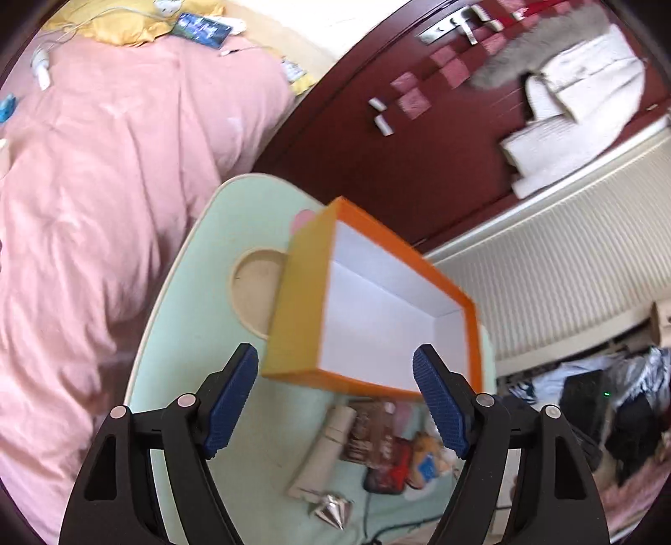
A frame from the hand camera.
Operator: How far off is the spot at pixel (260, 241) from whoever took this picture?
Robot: approx. 210 millimetres
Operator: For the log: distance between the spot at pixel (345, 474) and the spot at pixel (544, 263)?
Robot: approx. 870 millimetres
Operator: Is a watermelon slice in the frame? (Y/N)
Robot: N
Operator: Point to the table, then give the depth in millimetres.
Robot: (189, 336), 146 millimetres
